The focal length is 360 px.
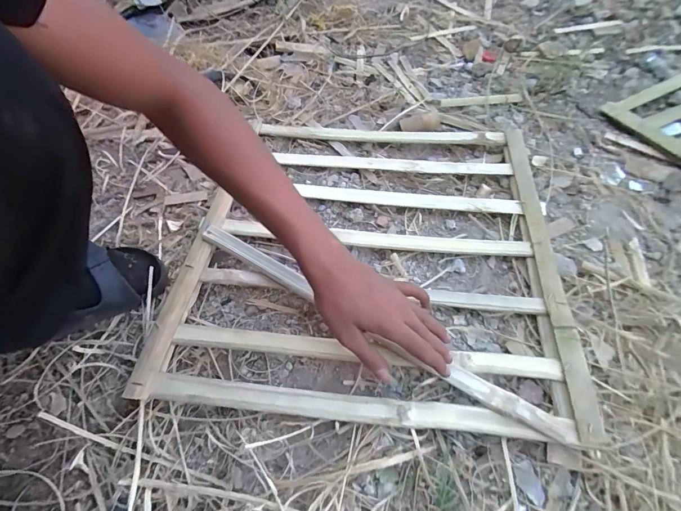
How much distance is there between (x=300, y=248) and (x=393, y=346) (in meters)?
0.17

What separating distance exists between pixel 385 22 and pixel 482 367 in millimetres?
811

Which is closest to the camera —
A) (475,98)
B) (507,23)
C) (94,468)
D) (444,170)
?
(94,468)

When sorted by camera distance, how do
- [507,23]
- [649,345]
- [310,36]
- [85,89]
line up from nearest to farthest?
[85,89] < [649,345] < [310,36] < [507,23]

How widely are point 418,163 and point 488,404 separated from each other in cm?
37.9

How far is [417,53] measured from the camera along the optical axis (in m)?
0.80

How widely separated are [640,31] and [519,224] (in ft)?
2.22

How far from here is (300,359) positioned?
1.483 ft

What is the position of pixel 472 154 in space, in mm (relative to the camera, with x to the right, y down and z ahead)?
(240, -184, 649)

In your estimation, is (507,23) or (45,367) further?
(507,23)

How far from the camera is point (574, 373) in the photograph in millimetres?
407

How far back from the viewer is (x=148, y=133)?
650 mm

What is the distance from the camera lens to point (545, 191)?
23.55 inches

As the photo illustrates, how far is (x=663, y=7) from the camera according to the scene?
932 millimetres

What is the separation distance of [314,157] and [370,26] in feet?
1.41

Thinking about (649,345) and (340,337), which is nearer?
(340,337)

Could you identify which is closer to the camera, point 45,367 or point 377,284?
point 377,284

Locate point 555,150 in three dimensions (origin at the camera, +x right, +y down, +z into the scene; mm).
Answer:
(401, -196, 665)

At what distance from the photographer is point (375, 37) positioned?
0.81 metres

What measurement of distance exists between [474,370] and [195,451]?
328 mm

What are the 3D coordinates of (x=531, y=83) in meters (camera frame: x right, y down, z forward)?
(0.391, -0.353, 0.731)

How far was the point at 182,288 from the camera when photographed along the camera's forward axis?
0.46 meters

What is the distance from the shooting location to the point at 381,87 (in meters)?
0.73
